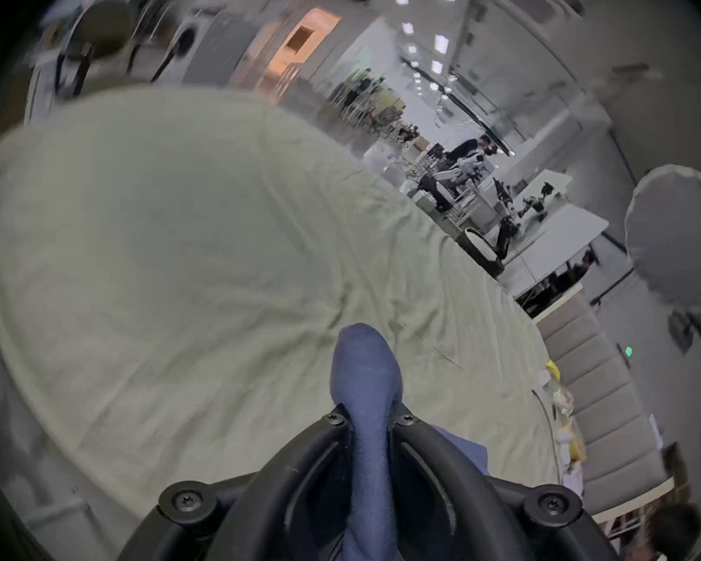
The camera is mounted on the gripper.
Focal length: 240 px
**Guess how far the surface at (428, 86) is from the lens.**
5.08 meters

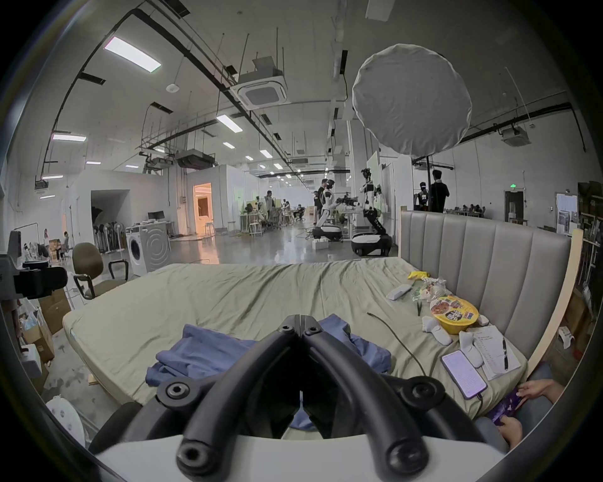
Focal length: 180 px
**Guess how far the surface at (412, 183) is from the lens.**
2.29 meters

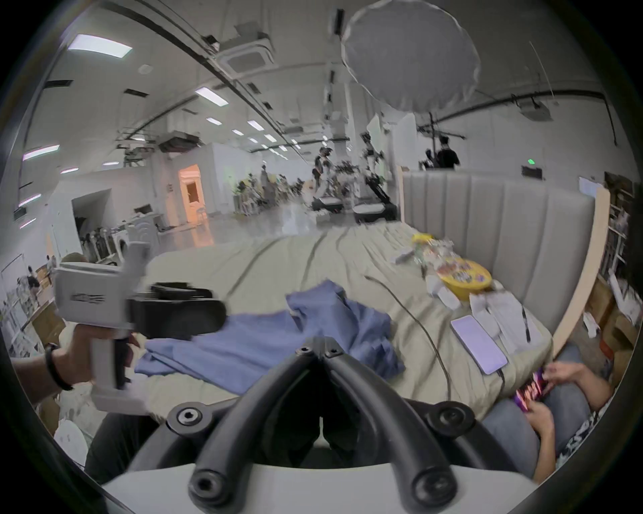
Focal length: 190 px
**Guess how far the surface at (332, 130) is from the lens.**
6.40 meters

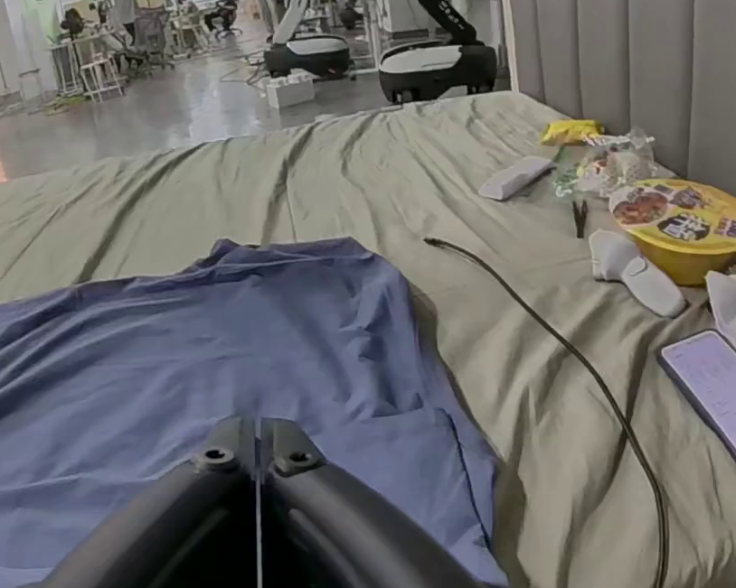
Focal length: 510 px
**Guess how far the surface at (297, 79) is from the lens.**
3.45 meters

